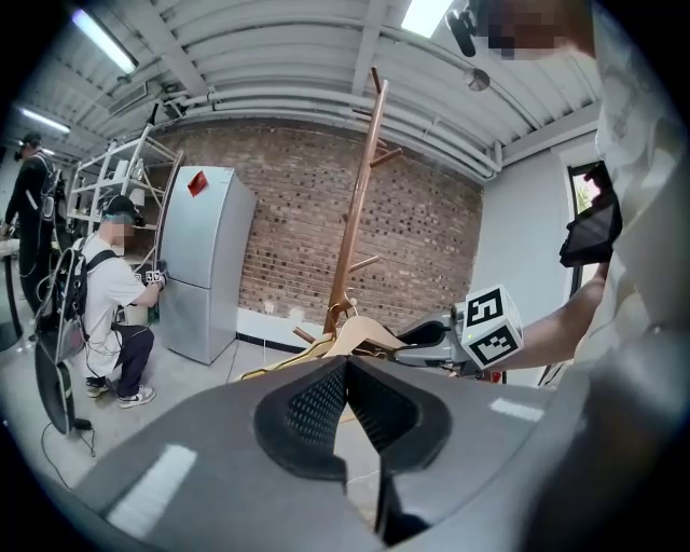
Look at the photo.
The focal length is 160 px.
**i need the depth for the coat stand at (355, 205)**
The camera sees the coat stand at (355, 205) at a depth of 383mm.

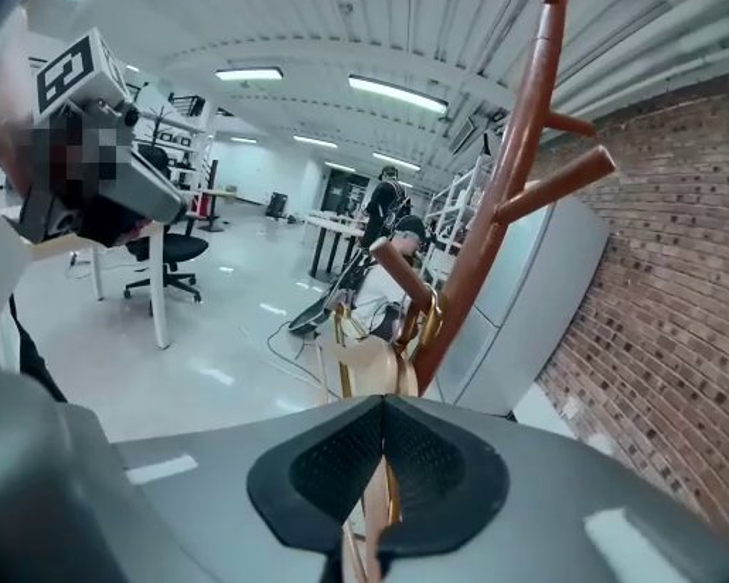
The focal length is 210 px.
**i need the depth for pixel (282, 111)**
The camera sees pixel (282, 111) at a depth of 3872mm.

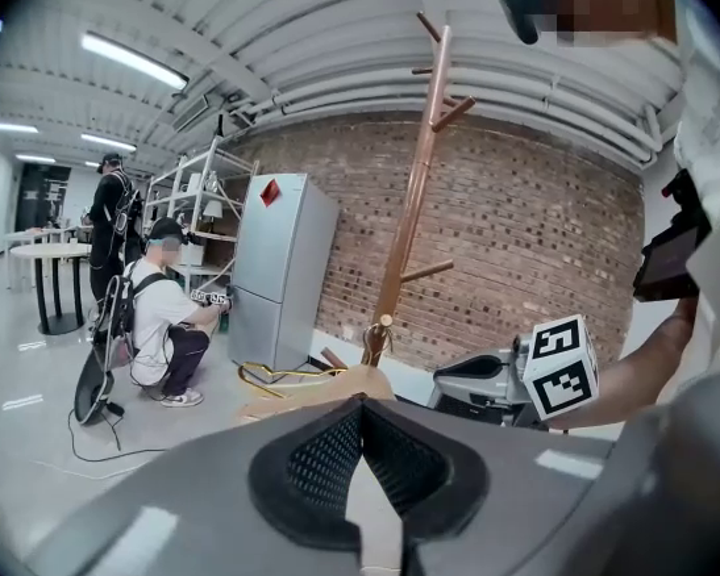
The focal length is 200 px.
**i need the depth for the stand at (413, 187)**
The camera sees the stand at (413, 187) at a depth of 314mm.

